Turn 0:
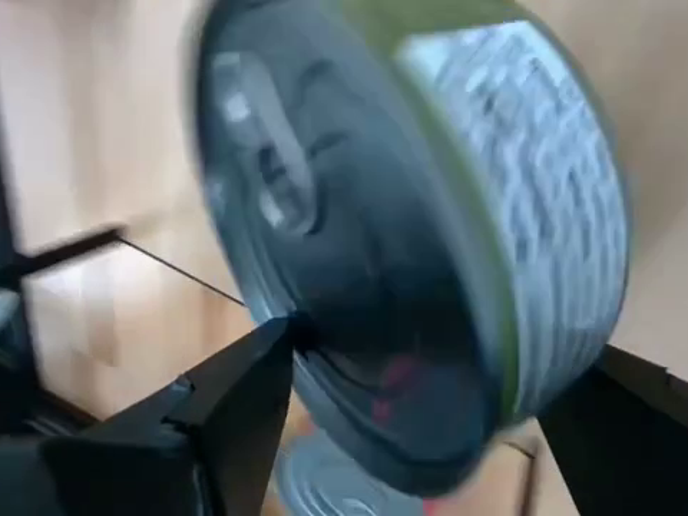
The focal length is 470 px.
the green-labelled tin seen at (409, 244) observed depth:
2.5 inches
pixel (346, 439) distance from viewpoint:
4.0 inches
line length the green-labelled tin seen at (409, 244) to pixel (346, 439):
2.2 inches
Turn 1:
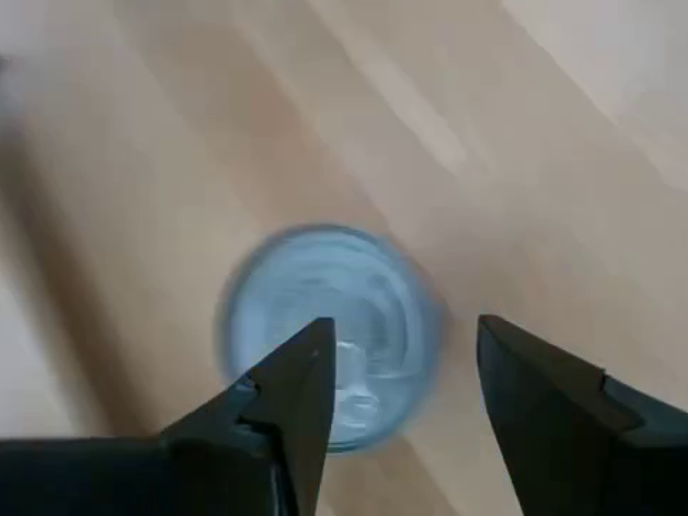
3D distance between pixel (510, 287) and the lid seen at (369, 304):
2.4 inches
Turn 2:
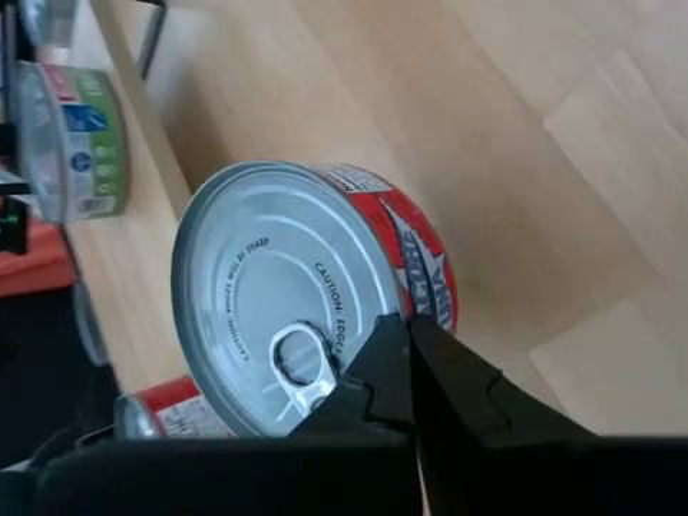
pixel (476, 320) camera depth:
6.6 inches
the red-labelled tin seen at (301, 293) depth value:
5.0 inches
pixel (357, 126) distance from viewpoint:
7.8 inches
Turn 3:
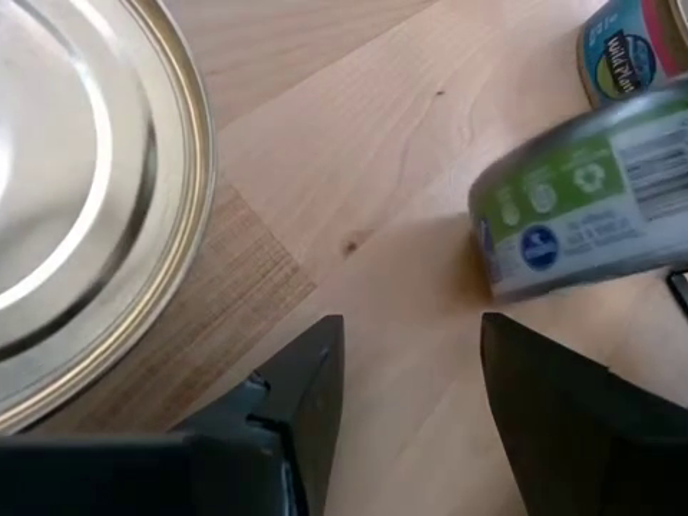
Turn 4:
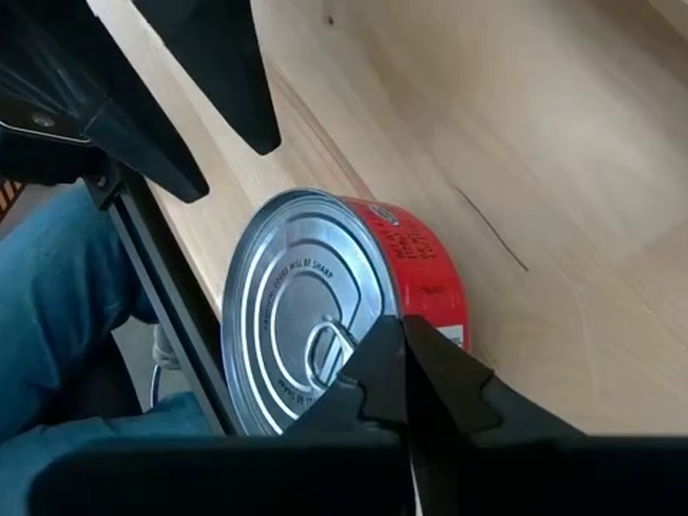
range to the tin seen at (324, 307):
5.3 inches
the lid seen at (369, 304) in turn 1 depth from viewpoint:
6.9 inches
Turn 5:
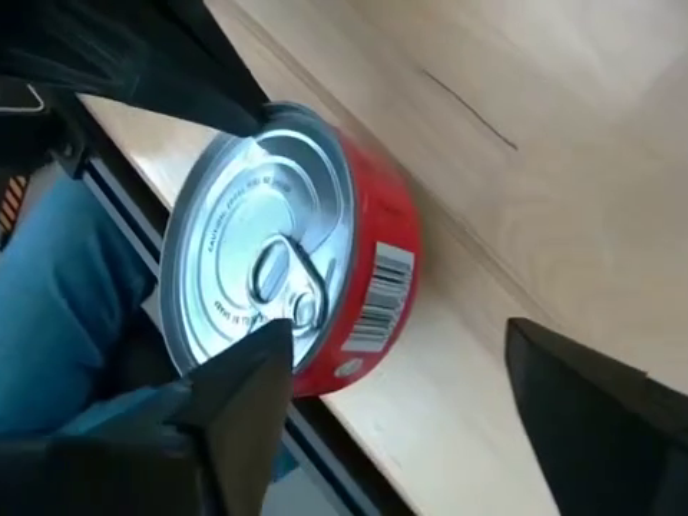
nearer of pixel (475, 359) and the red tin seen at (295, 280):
the red tin seen at (295, 280)
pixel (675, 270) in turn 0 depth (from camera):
6.6 inches
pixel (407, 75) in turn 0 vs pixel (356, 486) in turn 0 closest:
pixel (407, 75) in turn 0
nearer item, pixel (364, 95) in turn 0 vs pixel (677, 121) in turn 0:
pixel (364, 95) in turn 0
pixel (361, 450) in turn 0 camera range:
3.8 inches
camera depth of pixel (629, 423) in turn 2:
5.3 inches
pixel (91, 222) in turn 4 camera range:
23.4 inches
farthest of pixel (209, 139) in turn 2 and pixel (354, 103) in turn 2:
pixel (209, 139) in turn 2
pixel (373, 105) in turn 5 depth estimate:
6.3 inches
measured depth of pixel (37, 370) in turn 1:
8.2 inches
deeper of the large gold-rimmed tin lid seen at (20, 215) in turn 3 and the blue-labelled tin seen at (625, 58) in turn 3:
the blue-labelled tin
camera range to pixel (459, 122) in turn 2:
6.3 inches
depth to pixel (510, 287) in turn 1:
7.5 inches
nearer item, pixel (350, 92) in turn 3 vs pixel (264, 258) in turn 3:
pixel (264, 258) in turn 3
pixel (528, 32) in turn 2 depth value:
5.4 inches
